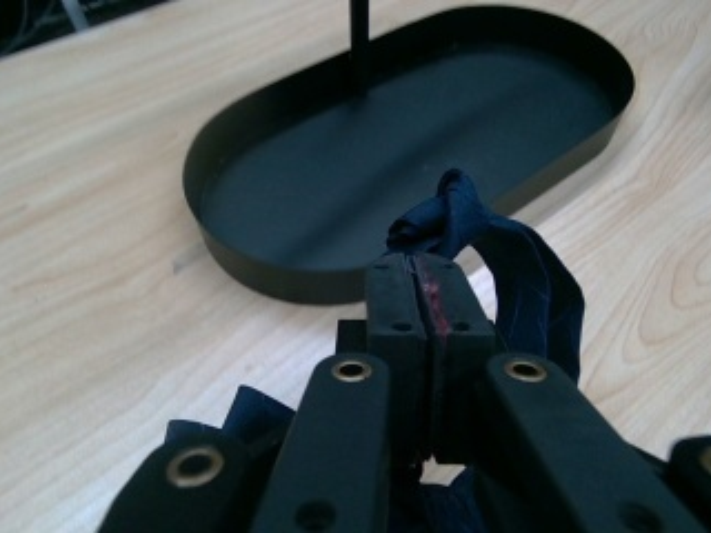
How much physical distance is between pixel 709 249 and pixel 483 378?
0.818ft

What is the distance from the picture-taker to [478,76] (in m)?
0.349

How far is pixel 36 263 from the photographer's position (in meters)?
0.258

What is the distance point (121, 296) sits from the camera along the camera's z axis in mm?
244

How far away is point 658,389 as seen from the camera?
20.9 cm

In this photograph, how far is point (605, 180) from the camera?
286mm

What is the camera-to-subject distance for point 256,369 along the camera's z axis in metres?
0.219

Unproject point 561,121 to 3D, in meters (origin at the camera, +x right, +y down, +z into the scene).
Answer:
(0.137, -0.097, 0.317)

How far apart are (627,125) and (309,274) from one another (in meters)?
0.245

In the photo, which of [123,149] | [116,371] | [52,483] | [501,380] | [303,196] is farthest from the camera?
[123,149]

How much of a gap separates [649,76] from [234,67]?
0.310 m

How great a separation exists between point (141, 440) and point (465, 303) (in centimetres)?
17.0

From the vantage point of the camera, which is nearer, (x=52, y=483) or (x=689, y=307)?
(x=52, y=483)

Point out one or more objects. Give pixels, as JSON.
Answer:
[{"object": "dark navy fabric strap", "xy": [512, 272]}]

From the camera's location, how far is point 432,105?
0.329 m

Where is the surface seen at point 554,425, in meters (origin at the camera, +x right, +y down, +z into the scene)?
(0.025, 0.020, 0.060)

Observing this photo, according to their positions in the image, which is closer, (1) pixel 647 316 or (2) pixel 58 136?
(1) pixel 647 316

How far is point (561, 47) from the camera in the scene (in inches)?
13.80
